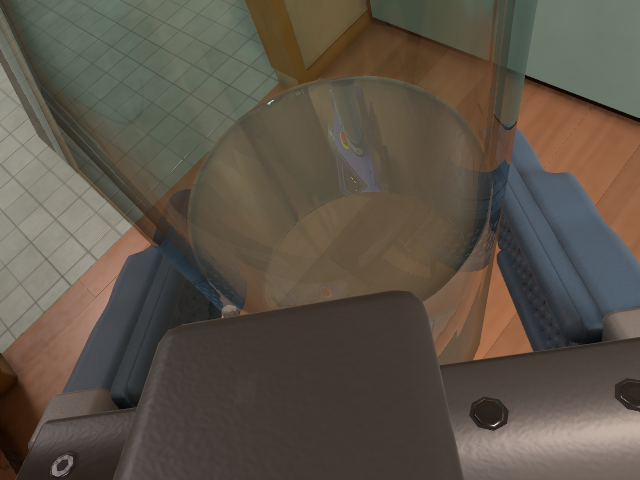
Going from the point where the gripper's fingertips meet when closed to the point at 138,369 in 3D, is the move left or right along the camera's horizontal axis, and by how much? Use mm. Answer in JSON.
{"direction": "left", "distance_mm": 43}

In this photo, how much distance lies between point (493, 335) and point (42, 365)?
115.4cm

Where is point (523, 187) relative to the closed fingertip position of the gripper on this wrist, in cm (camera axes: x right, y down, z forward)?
(4.0, 0.1, -4.1)

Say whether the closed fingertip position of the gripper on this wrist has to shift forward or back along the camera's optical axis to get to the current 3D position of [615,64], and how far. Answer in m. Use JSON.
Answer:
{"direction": "forward", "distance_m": 0.995}

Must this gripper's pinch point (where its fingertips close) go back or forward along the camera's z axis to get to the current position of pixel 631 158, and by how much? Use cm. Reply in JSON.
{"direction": "forward", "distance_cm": 110.0}

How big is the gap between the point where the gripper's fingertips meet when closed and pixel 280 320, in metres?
0.10

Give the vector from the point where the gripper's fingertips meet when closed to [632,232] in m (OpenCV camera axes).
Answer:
(0.712, -0.004, 1.011)

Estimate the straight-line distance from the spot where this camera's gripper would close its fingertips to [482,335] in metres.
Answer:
1.06

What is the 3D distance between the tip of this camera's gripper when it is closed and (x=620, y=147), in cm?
136.6

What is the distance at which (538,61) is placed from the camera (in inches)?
50.92

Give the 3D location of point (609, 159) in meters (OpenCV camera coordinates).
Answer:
(0.724, -0.201, 1.270)

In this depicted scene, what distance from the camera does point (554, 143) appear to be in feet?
4.35

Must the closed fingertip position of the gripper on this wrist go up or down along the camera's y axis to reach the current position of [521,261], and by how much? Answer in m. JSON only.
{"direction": "down", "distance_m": 0.018}

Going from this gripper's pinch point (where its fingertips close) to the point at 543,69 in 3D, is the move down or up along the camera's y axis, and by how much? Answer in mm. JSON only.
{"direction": "up", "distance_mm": 424}

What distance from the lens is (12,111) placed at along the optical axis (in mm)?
1919

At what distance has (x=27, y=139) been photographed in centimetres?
182.0

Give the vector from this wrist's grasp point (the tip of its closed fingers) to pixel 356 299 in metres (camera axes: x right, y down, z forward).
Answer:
(-0.003, 0.020, -0.101)

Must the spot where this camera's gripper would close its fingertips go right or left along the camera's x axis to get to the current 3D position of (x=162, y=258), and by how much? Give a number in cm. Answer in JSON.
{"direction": "left", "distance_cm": 4.7}

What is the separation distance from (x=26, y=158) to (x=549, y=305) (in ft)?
6.59
